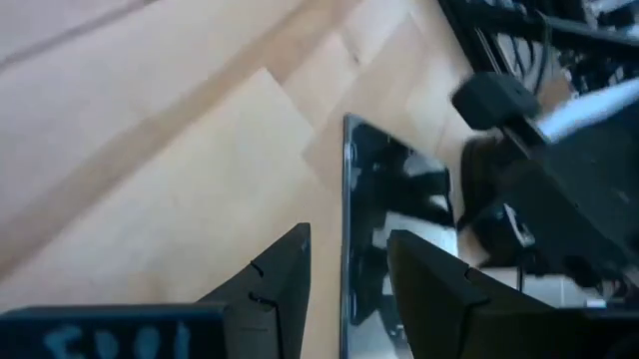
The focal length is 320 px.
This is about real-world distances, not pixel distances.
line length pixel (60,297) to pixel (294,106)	154 millimeters.
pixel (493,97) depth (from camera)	191 millimeters.
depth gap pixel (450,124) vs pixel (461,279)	253 millimeters.
